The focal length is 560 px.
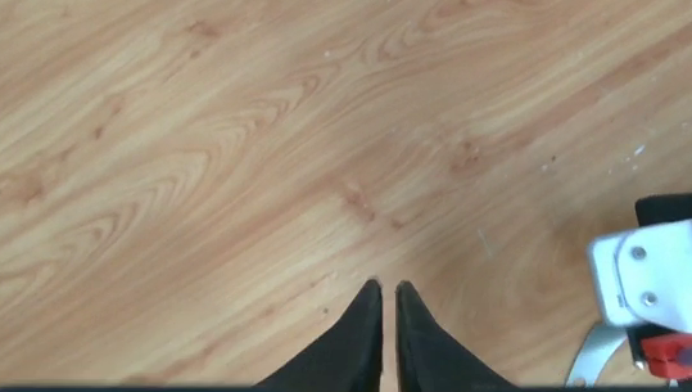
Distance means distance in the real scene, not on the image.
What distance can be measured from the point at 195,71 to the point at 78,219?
0.475ft

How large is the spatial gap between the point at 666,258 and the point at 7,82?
1.577 feet

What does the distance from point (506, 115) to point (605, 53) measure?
0.286 feet

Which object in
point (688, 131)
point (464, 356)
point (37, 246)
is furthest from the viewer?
point (37, 246)

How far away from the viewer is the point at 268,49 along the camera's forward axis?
17.08 inches

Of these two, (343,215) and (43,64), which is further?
(43,64)

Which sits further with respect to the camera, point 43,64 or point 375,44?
point 43,64

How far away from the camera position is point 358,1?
0.428 meters

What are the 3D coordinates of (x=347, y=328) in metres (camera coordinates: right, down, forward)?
(0.000, 0.025, 0.105)

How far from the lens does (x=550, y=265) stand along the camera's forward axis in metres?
0.391

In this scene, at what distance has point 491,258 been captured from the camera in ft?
1.304

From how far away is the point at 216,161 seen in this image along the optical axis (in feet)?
1.414

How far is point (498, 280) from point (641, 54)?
0.198m

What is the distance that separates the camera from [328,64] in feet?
1.400

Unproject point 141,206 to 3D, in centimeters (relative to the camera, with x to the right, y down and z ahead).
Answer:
(-15.5, 0.8, 43.5)

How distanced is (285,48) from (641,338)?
1.045ft

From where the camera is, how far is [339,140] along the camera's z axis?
420 millimetres

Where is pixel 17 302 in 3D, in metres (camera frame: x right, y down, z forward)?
(-0.251, 0.082, 0.441)

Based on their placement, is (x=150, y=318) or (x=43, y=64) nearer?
(x=150, y=318)

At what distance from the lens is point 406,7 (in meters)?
0.423

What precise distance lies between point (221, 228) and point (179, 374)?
0.372ft

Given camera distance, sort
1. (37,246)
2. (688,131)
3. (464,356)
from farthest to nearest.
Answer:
(37,246) → (688,131) → (464,356)

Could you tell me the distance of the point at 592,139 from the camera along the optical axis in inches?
15.57
